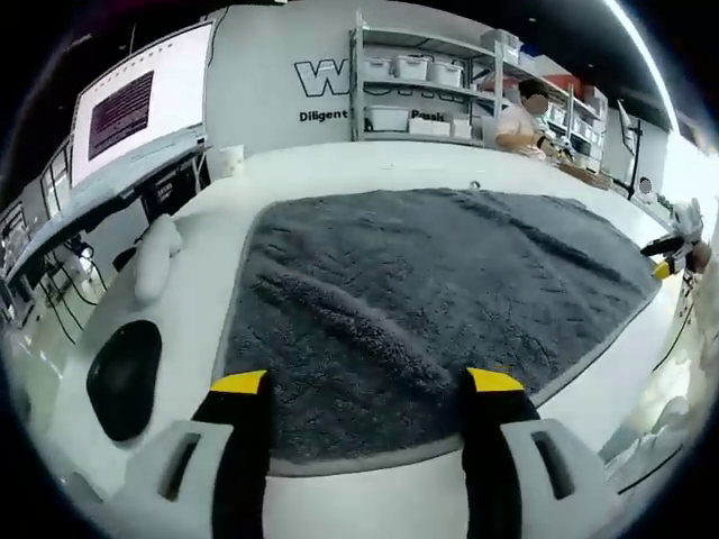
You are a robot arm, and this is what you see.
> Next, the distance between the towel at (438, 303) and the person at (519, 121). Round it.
181 cm
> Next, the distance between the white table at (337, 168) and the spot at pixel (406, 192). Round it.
23 cm
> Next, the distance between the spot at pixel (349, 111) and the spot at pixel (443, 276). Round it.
313 cm
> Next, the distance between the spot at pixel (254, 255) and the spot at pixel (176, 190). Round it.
258 cm
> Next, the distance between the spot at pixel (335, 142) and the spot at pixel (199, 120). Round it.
290 cm
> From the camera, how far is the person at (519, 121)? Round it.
117 cm
